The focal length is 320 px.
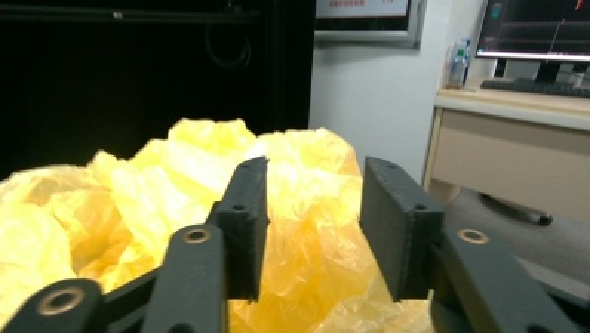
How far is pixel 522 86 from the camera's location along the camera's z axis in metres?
1.426

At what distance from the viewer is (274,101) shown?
1590mm

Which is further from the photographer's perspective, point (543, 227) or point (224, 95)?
point (543, 227)

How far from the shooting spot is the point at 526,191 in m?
1.293

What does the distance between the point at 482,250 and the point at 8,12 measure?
1.227 m

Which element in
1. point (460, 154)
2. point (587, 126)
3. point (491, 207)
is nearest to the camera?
point (587, 126)

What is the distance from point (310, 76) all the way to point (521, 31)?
3.153ft

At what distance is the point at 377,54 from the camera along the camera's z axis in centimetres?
150.7

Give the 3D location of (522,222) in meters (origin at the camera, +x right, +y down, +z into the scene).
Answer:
(1.208, 0.299, 1.727)

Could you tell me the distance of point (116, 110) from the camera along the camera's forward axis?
1222mm

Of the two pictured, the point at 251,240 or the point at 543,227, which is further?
the point at 543,227

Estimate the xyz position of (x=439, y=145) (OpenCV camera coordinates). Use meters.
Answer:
(0.658, -0.095, 1.478)

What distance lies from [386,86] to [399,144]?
28.6 centimetres

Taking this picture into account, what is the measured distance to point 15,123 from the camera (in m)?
1.009

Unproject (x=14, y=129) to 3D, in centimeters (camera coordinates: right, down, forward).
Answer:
(-90.8, -12.0, 101.0)

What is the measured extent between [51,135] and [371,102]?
134.9cm

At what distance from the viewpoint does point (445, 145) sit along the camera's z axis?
1.456 meters

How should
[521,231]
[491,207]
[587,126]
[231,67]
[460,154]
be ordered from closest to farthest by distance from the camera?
[587,126], [460,154], [231,67], [521,231], [491,207]

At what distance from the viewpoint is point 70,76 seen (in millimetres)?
1066

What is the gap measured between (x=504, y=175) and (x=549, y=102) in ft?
1.027

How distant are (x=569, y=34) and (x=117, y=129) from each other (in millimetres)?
1884

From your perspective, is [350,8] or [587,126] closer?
[587,126]

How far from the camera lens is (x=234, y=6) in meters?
1.406
